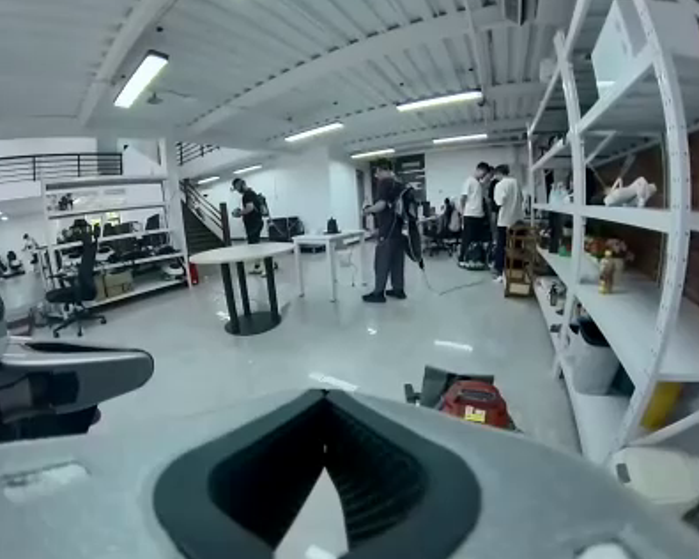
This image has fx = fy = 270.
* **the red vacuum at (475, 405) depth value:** 0.78 m.
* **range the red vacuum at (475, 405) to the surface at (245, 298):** 2.40 m.
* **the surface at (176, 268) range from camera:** 3.85 m.
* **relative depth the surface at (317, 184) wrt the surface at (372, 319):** 2.41 m.
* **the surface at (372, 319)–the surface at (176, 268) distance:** 3.35 m.
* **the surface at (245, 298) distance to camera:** 2.66 m.
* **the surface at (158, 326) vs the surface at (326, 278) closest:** The surface at (158, 326).
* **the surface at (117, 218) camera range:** 3.31 m.
